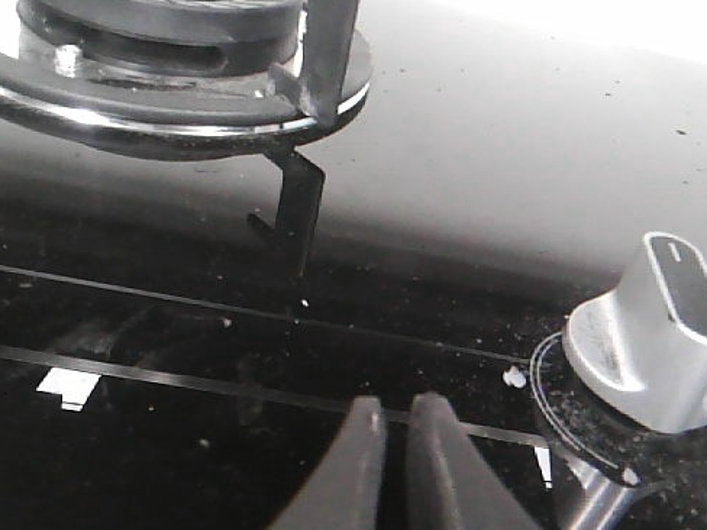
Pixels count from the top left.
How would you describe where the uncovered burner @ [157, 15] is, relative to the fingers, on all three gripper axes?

8.5 cm to the left, 5.9 cm up and 17.4 cm forward, relative to the hand.

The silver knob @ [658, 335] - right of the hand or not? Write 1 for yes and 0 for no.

1

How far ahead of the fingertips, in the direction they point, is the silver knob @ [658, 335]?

Roughly 4.9 cm.

